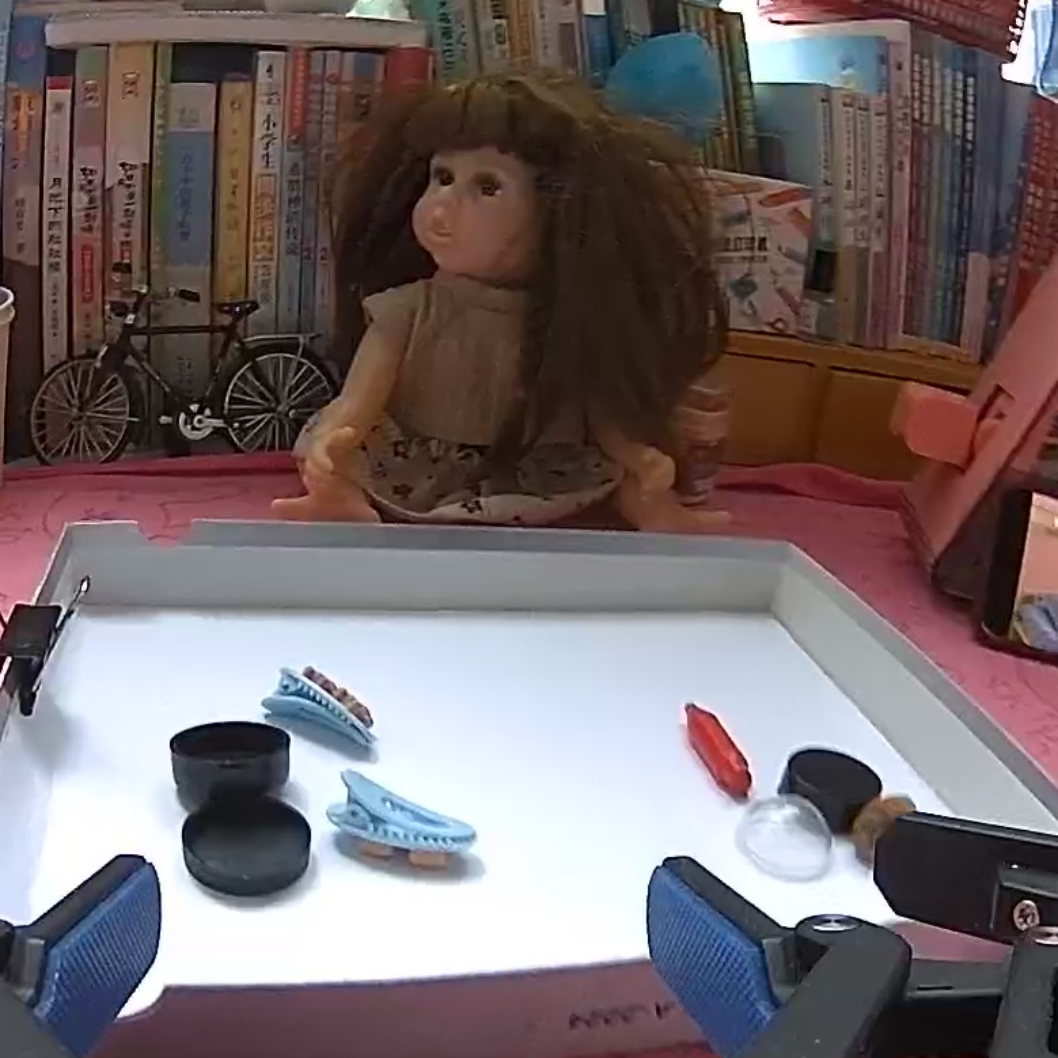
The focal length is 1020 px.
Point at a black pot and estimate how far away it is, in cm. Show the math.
Pixel: (231, 757)
Opposite edges: (173, 775), (288, 747)
Size in the image = √((288 - 173)² + (775 - 747)²) = 118 px
True size ≈ 3.3 cm
Distance = focal length · true size / size in the image = 1020 · 3.3 / 118 = 28.5 cm
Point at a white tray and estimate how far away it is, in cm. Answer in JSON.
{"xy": [417, 1030], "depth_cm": 19.3}
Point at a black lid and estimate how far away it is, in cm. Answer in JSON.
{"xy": [249, 849], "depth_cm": 25.4}
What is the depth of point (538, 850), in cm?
27.6
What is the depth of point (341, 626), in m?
0.38
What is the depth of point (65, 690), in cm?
32.0
